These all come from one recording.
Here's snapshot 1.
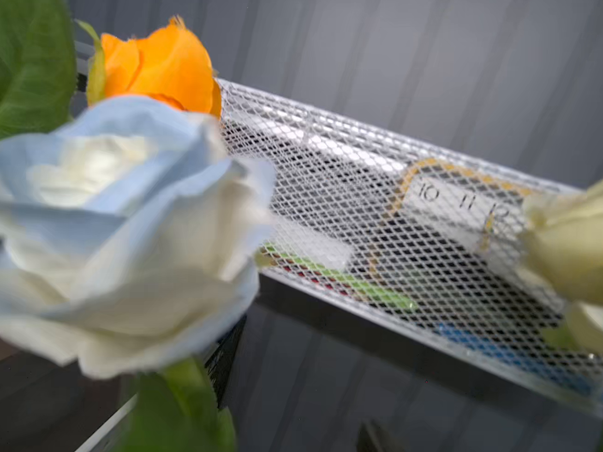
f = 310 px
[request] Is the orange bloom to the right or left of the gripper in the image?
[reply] left
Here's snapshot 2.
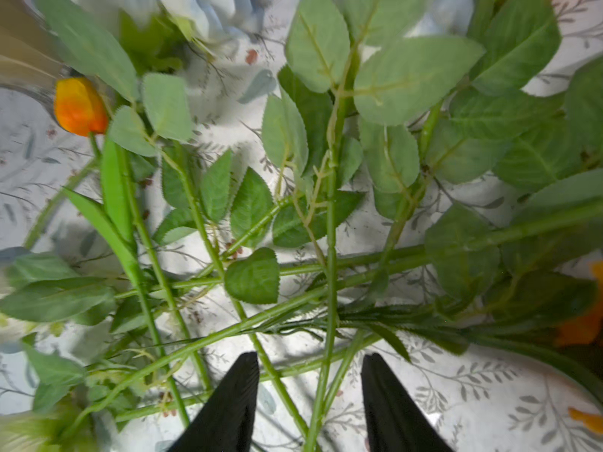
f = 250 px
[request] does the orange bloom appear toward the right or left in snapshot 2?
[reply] left
